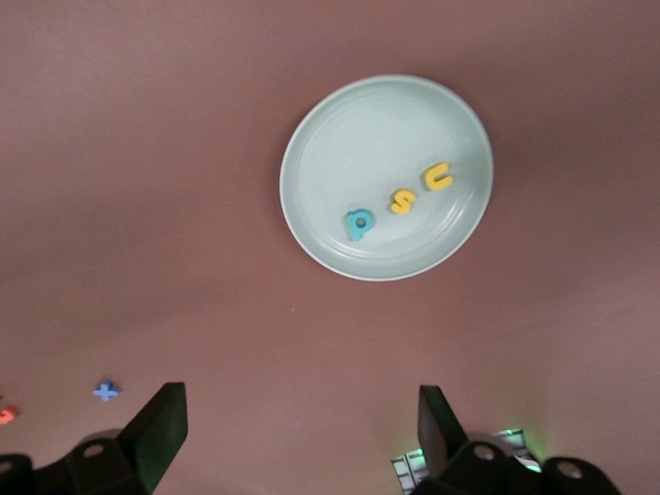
Find the distance between point (35,87) and the camera.
Options: 66 centimeters | 18 centimeters | 128 centimeters | 34 centimeters
34 centimeters
Find the distance between the green plate near (340,113) and the camera.
Options: 103 centimeters | 35 centimeters | 60 centimeters
35 centimeters
Find the distance between point (475,370) and the camera.
Options: 52 centimeters | 84 centimeters | 32 centimeters
52 centimeters
Find the distance between point (600,303) and the camera.
Options: 47 centimeters | 33 centimeters | 68 centimeters
47 centimeters
Find the distance between point (487,250) and the camera.
Options: 10 centimeters | 43 centimeters | 21 centimeters
43 centimeters
